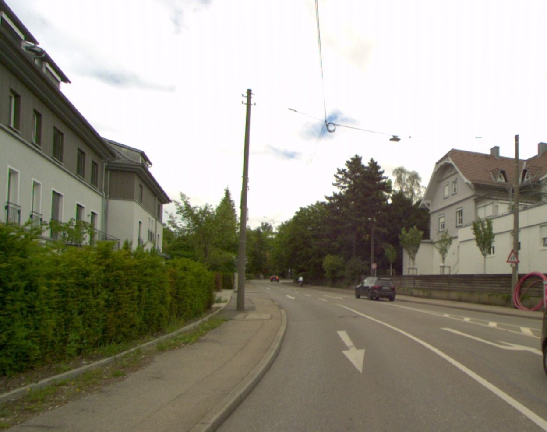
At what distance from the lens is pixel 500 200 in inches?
1225

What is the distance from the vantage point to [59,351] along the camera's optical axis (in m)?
6.70

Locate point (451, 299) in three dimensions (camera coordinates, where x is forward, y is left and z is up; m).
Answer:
(25.23, -12.36, -5.62)

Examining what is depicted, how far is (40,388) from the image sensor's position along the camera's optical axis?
19.6ft

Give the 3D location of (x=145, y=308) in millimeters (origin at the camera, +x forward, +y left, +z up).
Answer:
(9329, 2602, -2029)

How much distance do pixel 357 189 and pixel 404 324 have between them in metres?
39.7

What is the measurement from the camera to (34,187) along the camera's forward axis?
2065 cm

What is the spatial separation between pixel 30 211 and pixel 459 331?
58.9 ft

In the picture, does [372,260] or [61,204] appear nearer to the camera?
[61,204]

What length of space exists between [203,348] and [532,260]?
2379 centimetres

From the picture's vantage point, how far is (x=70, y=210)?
2389cm

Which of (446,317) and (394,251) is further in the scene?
(394,251)

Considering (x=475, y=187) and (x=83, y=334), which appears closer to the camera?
(x=83, y=334)

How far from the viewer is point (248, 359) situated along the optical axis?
7787 mm

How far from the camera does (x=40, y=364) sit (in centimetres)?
640

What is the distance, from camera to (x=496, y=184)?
1328 inches

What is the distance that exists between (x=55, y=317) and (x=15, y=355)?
1.06 m

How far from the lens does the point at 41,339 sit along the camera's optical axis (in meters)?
6.28

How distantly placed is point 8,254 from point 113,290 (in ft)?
7.76

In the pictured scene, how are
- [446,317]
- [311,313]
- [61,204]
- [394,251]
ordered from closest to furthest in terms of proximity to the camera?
[446,317], [311,313], [61,204], [394,251]

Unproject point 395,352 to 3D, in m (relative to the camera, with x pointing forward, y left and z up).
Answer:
(7.94, -2.61, -2.89)

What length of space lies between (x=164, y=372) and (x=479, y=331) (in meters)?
8.57

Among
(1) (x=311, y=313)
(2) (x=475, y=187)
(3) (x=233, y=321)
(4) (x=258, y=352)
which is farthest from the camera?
(2) (x=475, y=187)
